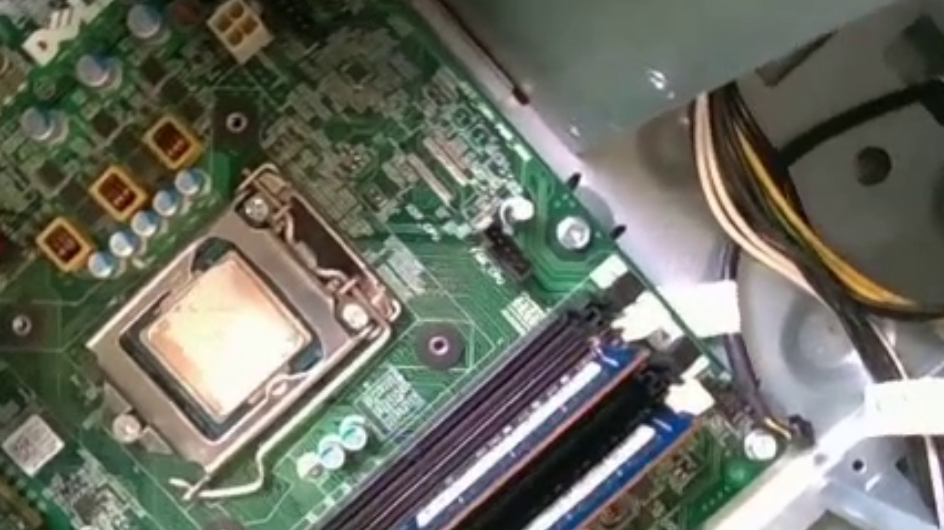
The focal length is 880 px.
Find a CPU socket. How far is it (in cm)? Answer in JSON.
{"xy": [247, 331], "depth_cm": 21.7}
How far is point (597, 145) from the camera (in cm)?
20.4
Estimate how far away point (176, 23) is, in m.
0.211
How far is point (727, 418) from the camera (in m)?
0.222
